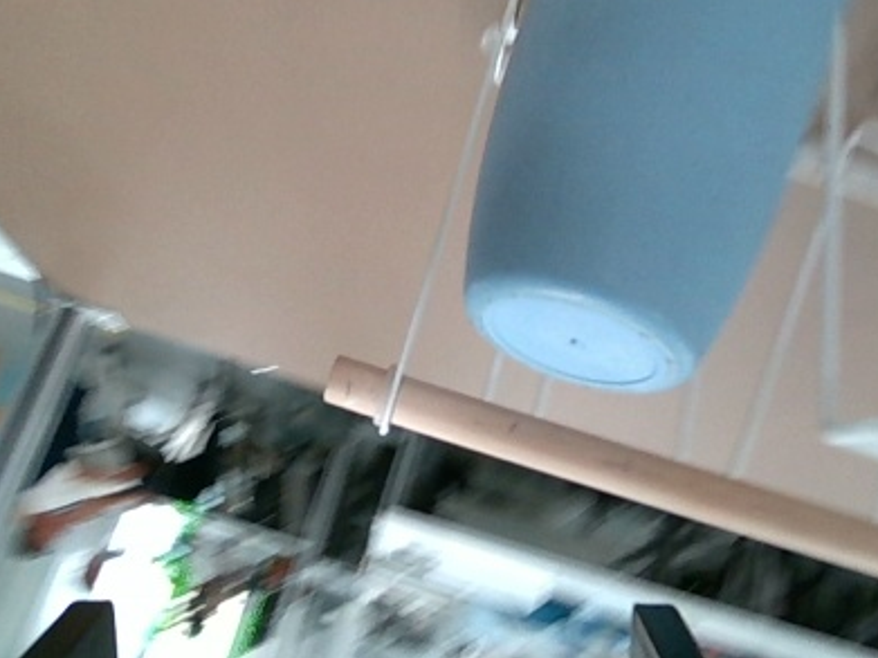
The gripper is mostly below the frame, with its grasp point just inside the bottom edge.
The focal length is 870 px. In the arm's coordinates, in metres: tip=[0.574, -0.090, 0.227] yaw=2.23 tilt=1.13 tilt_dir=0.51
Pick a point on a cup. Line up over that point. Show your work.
Cup: pixel (652, 115)
Where the gripper would land: (477, 314)
Gap right in the image ≈ 0.024 m
Gap up in the image ≈ 0.031 m
Image right, in the arm's axes = (cos(yaw), sin(yaw)) = (cos(2.23), sin(2.23)) = (-0.612, 0.790)
Image up, in the arm's axes = (-sin(yaw), cos(yaw)) = (-0.790, -0.612)
Move = gap right × image right + gap up × image up = 0.024 × (-0.612, 0.790) + 0.031 × (-0.790, -0.612) = (-0.039, 0.000) m
Goal = tip + move = (0.574, -0.090) + (-0.039, 0.000) = (0.535, -0.090) m
Distance to move = √((-0.039)² + 0.000²) = 0.039 m
Lined up to begin with (within 0.02 m)? 0.039 ≥ 0.02, so no
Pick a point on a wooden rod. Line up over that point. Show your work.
Wooden rod: pixel (715, 501)
Where the gripper would land: (477, 314)
Gap right in the image ≈ 0.071 m
Gap up in the image ≈ -0.057 m
Image right, in the arm's axes = (cos(yaw), sin(yaw)) = (cos(2.23), sin(2.23)) = (-0.612, 0.790)
Image up, in the arm's axes = (-sin(yaw), cos(yaw)) = (-0.790, -0.612)
Move = gap right × image right + gap up × image up = 0.071 × (-0.612, 0.790) + (-0.057) × (-0.790, -0.612) = (0.002, 0.091) m
Goal = tip + move = (0.574, -0.090) + (0.002, 0.091) = (0.576, 0.001) m
Distance to move = √(0.002² + 0.091²) = 0.091 m
Lined up to begin with (within 0.02 m)? 0.091 ≥ 0.02, so no
